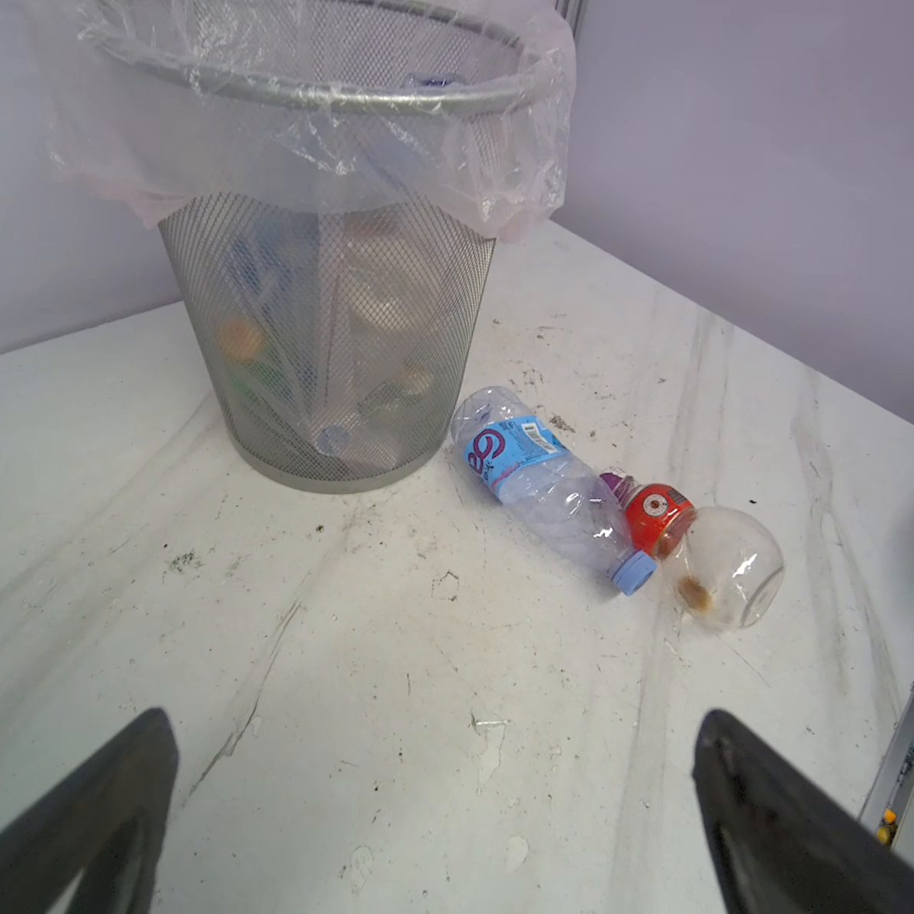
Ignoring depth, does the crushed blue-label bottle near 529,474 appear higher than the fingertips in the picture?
Yes.
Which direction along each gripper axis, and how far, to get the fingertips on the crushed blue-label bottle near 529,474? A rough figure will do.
0.07 metres right, 0.11 metres down, 0.29 metres forward.
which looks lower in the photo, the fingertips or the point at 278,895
The point at 278,895.
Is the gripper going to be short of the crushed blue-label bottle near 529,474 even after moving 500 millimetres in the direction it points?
No.
